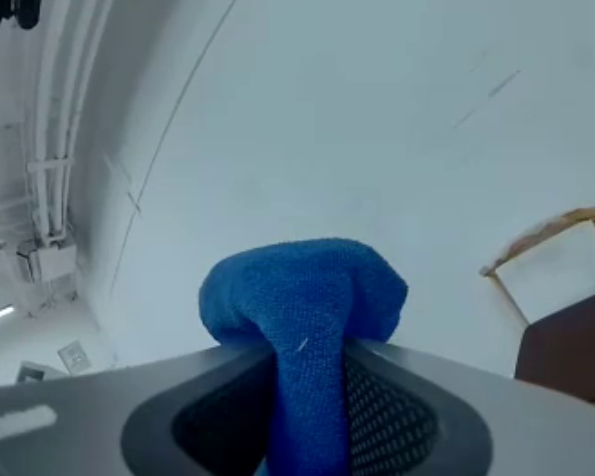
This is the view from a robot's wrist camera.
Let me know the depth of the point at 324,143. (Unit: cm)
104.5
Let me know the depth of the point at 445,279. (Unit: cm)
97.4
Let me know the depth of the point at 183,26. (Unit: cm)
121.5
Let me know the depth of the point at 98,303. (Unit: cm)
384.9
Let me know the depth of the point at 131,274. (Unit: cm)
262.1
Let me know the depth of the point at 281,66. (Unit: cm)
101.6
